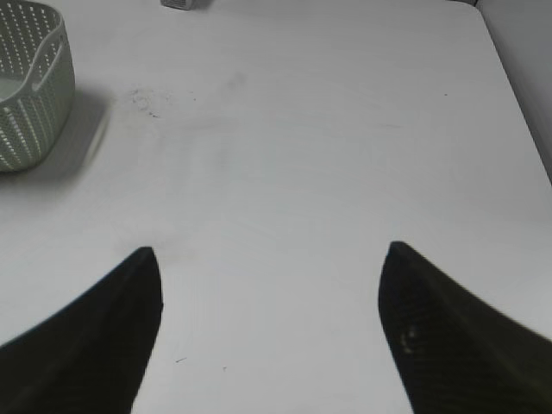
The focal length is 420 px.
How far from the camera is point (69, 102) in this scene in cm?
40.1

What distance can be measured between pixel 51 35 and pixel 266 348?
0.305 m

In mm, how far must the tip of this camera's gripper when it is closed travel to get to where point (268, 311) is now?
197

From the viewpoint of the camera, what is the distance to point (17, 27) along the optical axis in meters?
0.401

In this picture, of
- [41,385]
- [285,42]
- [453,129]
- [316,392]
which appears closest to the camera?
[41,385]

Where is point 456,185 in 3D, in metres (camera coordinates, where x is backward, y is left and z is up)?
(-0.394, -0.166, 0.006)

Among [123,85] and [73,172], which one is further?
[123,85]

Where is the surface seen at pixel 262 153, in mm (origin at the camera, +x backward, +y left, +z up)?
(-402, 14, 36)

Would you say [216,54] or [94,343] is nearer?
[94,343]

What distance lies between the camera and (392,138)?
42.6 cm

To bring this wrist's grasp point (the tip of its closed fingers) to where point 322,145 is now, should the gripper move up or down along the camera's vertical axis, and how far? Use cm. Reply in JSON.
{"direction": "up", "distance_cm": 7.1}

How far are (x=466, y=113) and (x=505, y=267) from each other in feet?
0.606

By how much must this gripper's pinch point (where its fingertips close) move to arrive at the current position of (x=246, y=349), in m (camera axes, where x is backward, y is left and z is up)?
(-0.170, 0.020, -0.083)

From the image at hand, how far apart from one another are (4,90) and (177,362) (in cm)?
33.6

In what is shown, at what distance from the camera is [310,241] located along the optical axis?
0.347 metres

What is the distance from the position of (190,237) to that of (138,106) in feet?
0.548

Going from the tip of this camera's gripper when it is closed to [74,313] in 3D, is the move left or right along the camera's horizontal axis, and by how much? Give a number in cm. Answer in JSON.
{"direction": "left", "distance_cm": 3.9}

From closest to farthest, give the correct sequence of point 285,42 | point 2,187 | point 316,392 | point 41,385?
point 41,385 → point 316,392 → point 2,187 → point 285,42

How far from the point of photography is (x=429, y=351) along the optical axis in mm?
91

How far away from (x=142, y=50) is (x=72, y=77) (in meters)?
0.108

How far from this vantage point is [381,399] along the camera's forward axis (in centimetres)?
27.8

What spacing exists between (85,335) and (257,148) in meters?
0.336

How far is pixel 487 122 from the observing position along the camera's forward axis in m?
0.450

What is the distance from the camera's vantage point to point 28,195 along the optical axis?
0.356 m

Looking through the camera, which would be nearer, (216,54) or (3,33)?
(3,33)

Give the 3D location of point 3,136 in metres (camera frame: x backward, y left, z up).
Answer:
(-0.326, 0.210, 0.042)

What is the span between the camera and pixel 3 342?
11.16 inches
